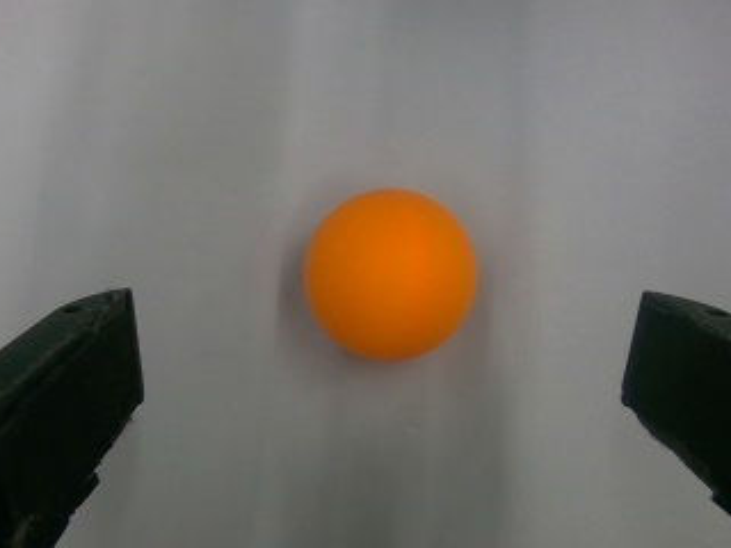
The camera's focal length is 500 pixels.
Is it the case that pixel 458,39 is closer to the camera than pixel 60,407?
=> no
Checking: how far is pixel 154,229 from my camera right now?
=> 0.144 m
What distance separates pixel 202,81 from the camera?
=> 0.148 m
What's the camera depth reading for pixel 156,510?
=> 0.138 m
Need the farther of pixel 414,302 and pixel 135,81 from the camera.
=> pixel 135,81
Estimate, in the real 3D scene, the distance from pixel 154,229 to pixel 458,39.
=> 0.106 m
